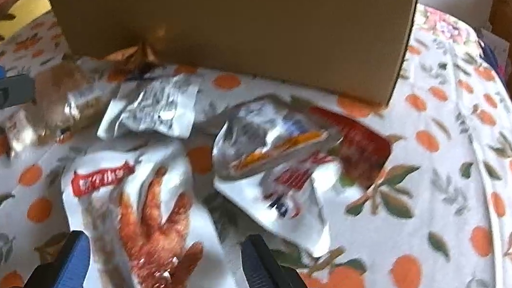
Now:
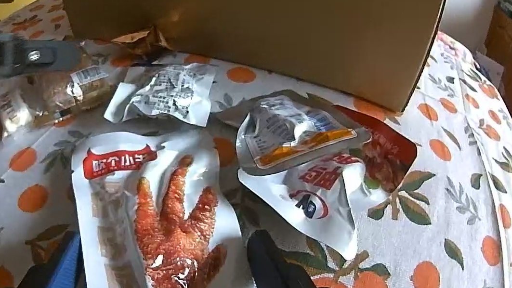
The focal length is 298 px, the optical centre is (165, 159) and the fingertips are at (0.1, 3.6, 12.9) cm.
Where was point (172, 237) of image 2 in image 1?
[152, 240]
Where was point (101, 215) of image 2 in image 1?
[92, 227]
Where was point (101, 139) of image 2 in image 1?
[87, 160]
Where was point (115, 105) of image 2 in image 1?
[107, 122]
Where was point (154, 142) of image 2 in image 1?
[133, 158]
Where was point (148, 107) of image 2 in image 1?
[136, 122]
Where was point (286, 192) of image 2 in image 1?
[260, 194]
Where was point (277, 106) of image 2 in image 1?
[255, 112]
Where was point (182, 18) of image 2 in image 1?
[168, 32]
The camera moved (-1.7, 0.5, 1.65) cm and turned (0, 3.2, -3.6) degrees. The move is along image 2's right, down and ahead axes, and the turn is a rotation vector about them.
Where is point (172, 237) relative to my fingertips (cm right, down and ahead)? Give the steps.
Same point in image 1: (152, 240)
Lens distortion: small
Without the rotation = (152, 240) rotated by (0, -3.2, 3.6) degrees = (130, 239)
Parallax in x = 130 − 172 = -42 px
Pixels from centre = 130 − 165 = -35 px
Depth = (focal length × move right − pixels from centre × move ahead) / parallax = (298 × (-1.7) − (-35) × 1.65) / (-42) = (-506.6 − (-57.75)) / (-42) = -448.85 / (-42) = 10.7 cm
Right of the camera = (x − centre x) × depth / focal length = (172 − 165) × 10.7 / 298 = 0.3 cm
Down from the camera = (y − centre y) × depth / focal length = (237 − 159) × 10.7 / 298 = 2.8 cm
From the fingertips = (right, down, depth) − fingertips = (0.3, 2.8, 10.7) − (0.1, 3.6, 12.9) = (0.2, -0.8, -2.2) cm
Between the fingers? maybe
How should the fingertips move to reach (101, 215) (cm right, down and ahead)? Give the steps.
Same point in image 1: (92, 227)
Lens distortion: small
Without the rotation = (92, 227) rotated by (0, -3.2, 3.6) degrees = (70, 223)
Parallax in x = 70 − 101 = -31 px
Pixels from centre = 70 − 165 = -95 px
Depth = (focal length × move right − pixels from centre × move ahead) / parallax = (298 × (-1.7) − (-95) × 1.65) / (-31) = (-506.6 − (-156.75)) / (-31) = -349.85 / (-31) = 11.3 cm
Right of the camera = (x − centre x) × depth / focal length = (101 − 165) × 11.3 / 298 = -2.4 cm
Down from the camera = (y − centre y) × depth / focal length = (215 − 159) × 11.3 / 298 = 2.1 cm
From the fingertips = (right, down, depth) − fingertips = (-2.4, 2.1, 11.3) − (0.1, 3.6, 12.9) = (-2.5, -1.5, -1.6) cm
Between the fingers? no
